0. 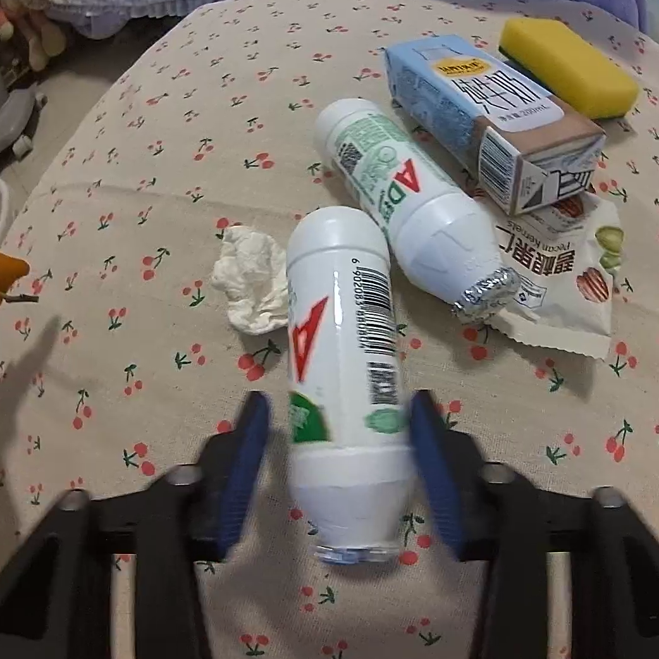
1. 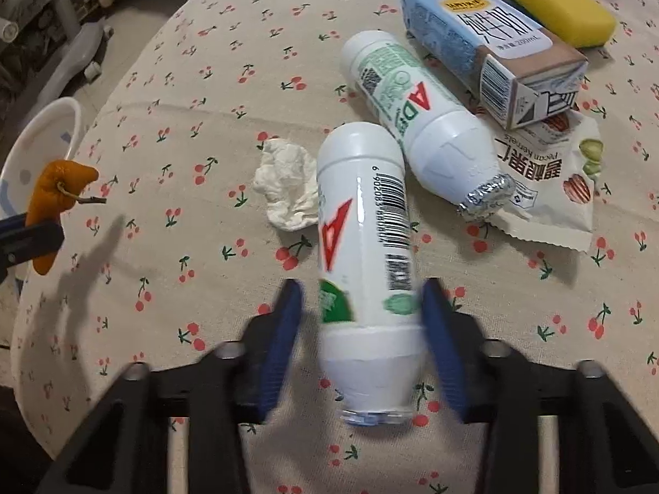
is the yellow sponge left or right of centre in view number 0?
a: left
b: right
b
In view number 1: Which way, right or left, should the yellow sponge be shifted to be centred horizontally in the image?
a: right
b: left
b
